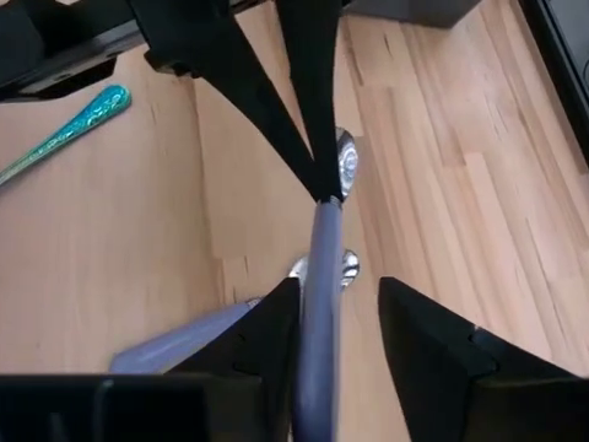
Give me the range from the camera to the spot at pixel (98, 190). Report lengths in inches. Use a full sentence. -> Looking through the camera, the spot at pixel (98, 190) is about 10.2in away.
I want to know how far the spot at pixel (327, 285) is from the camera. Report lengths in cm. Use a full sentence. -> The spot at pixel (327, 285) is at a depth of 9.9cm.
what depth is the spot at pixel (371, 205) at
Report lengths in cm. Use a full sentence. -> The spot at pixel (371, 205) is at a depth of 31.3cm.
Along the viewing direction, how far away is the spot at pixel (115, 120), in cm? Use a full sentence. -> In camera coordinates, the spot at pixel (115, 120) has a depth of 27.9cm.
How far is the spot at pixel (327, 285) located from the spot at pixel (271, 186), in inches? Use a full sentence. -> The spot at pixel (327, 285) and the spot at pixel (271, 186) are 7.9in apart.
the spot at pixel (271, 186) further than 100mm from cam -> Yes.
